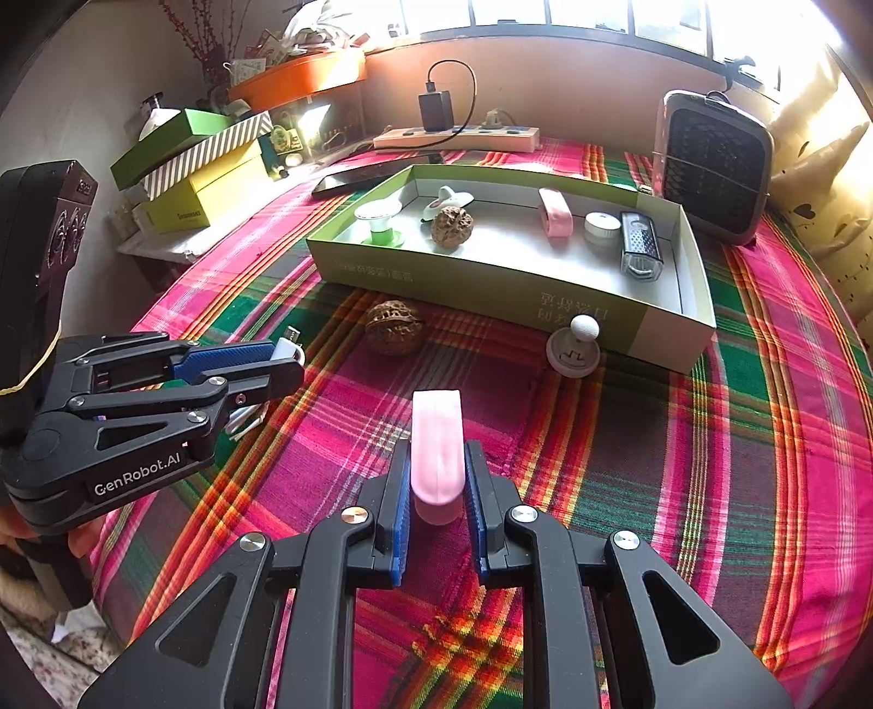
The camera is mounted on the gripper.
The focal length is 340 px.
If a depth map placed the pink clip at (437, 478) at the distance where the walnut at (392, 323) really is, would the mapped distance for the pink clip be too low or too high?

too high

In image coordinates where y increases downward, which object has the bigger y value: the power strip or the walnut?

the walnut

A rangefinder aimed at the pink clip accidentally measured the walnut instead. Is the resulting reading for the pink clip too high or too low?

too high

